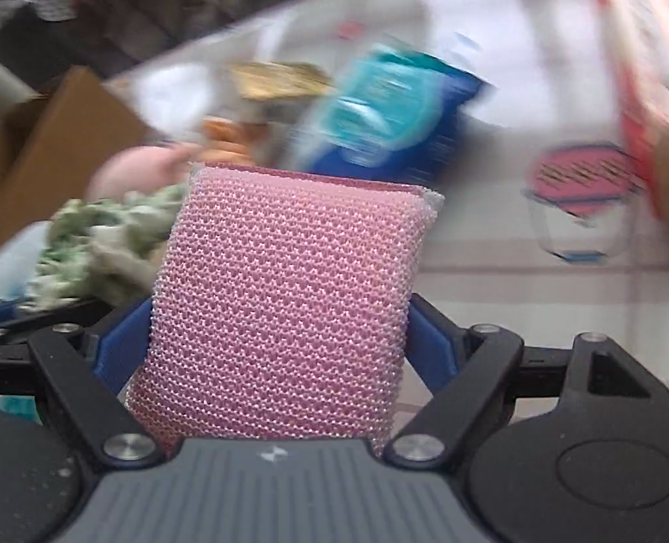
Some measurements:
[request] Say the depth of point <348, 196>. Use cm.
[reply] 12cm.
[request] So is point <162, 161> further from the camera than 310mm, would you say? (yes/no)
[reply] Yes.
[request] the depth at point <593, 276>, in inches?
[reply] 9in.
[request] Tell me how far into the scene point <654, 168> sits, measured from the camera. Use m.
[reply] 0.21m.
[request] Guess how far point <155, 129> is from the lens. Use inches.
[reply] 21in.
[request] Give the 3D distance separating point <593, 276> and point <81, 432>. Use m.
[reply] 0.25m.
